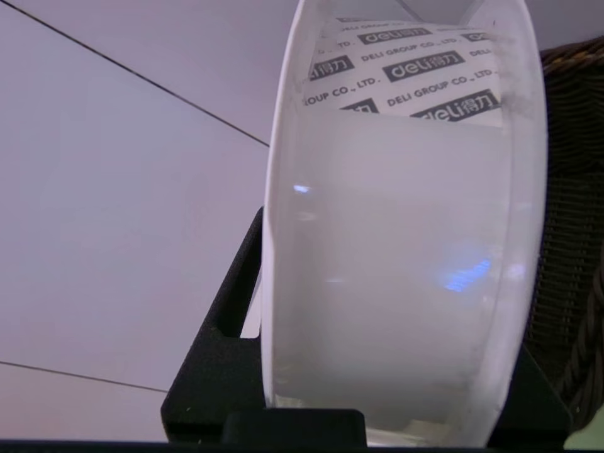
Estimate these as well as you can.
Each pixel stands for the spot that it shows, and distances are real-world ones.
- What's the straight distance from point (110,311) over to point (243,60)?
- 36.7 cm
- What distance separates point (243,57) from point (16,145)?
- 27.9 cm
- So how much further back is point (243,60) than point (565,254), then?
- 16.8 cm
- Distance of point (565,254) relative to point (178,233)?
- 47.0 cm
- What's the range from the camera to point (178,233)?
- 58.2 cm
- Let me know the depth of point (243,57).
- 44.0 cm
